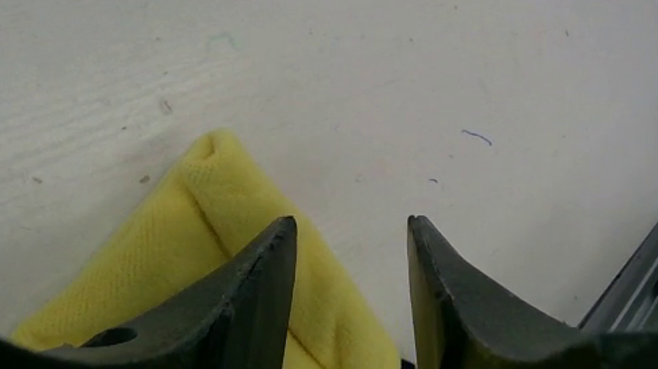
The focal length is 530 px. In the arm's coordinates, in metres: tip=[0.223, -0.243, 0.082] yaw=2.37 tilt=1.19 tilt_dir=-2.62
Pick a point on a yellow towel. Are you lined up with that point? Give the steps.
Yellow towel: pixel (216, 199)
Going straight down, the gripper lands at: (252, 240)
Offset right in the picture ≈ -0.027 m
Offset up in the picture ≈ 0.009 m
Picture right, in the arm's axes = (cos(yaw), sin(yaw)) = (cos(2.37), sin(2.37)) = (-0.717, 0.697)
Picture up, in the arm's axes = (-sin(yaw), cos(yaw)) = (-0.697, -0.717)
Move = offset right × picture right + offset up × picture up = -0.027 × (-0.717, 0.697) + 0.009 × (-0.697, -0.717) = (0.013, -0.025) m
Goal = tip + move = (0.223, -0.243) + (0.013, -0.025) = (0.236, -0.268) m
Length of the move = √(0.013² + (-0.025)²) = 0.028 m
Lined up (within 0.02 m)? 0.028 ≥ 0.02, so no
